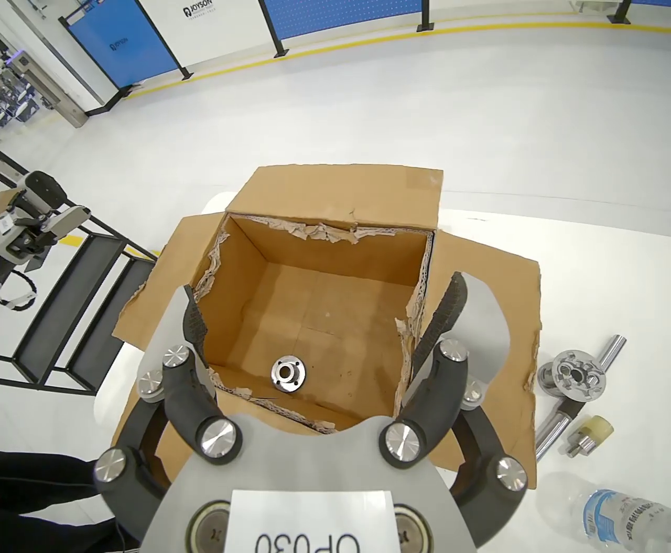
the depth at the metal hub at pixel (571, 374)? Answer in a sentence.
It's 0.27 m away.
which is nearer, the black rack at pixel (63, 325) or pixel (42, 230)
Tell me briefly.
Pixel (42, 230), by the look of it.
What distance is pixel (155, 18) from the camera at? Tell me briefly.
Roughly 2.54 m.
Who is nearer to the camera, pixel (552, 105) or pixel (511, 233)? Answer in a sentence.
The nearer one is pixel (511, 233).
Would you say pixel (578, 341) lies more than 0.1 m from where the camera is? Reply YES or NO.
YES
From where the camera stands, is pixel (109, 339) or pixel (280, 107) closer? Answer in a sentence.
Pixel (109, 339) is closer.
